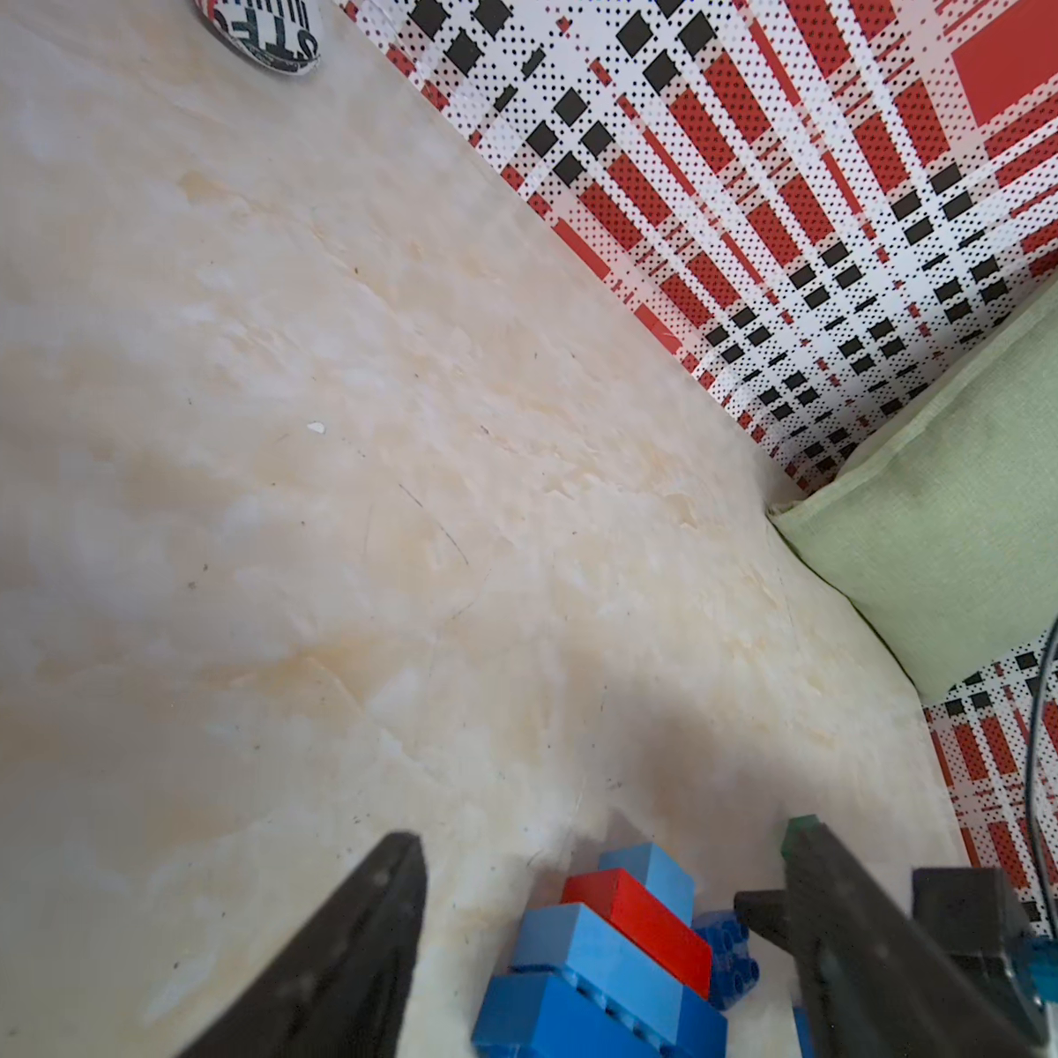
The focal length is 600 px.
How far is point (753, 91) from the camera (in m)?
0.467
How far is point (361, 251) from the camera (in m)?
0.317
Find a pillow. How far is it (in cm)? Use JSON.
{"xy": [1027, 472], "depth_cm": 56.6}
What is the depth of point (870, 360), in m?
0.665
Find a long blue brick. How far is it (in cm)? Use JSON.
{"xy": [569, 942], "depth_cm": 20.9}
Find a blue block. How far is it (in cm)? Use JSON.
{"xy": [644, 861], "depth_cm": 25.5}
